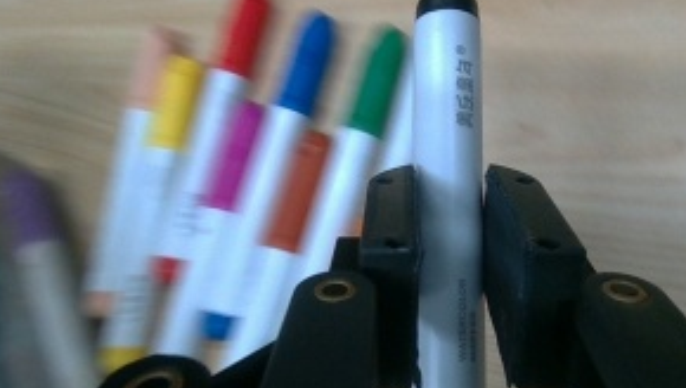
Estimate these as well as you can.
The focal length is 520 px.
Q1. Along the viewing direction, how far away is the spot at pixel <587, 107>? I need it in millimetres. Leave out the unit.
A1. 171

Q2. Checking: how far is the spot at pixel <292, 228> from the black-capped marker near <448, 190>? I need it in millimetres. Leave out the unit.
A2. 99

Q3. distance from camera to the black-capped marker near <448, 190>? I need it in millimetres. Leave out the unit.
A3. 98

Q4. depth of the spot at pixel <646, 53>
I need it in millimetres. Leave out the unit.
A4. 168

